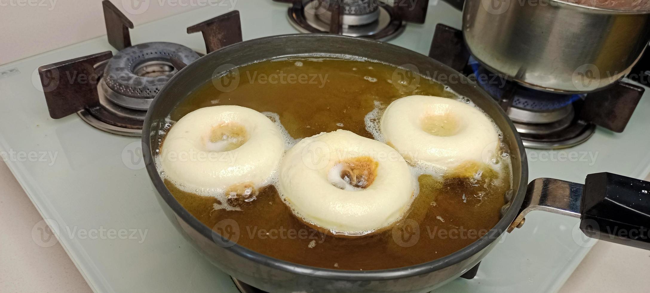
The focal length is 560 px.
Q1. Can I get the width of the pale white donut @ (349,201)? A rough figure will do.
A1. 3 in.

Q2. how long is the thing, the burner cap @ (142,73)
A rough figure will do.
A2. 3 in.

Q3. From the camera's point of view, is the burner cap @ (142,73) or the pale white donut @ (349,201) farther away?
A3. The burner cap.

